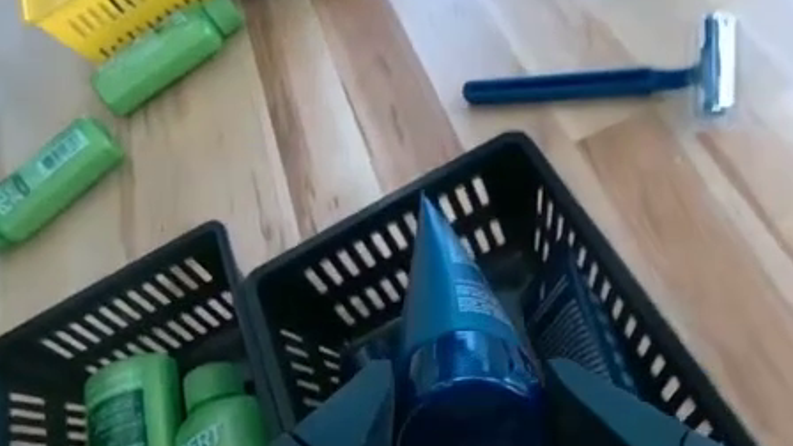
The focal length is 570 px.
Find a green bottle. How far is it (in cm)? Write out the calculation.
Pixel: (43, 186)
Endpoints: (20, 168), (58, 214)
Size in pixels = √((58 − 20)² + (214 − 168)²) = 60 px
Actual size ≈ 3.3 cm
Depth = focal length × actual size ÷ size in pixels = 570 × 3.3 ÷ 60 = 31.4 cm
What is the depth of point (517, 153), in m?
0.198
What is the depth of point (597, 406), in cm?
8.3
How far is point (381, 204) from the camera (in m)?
0.201
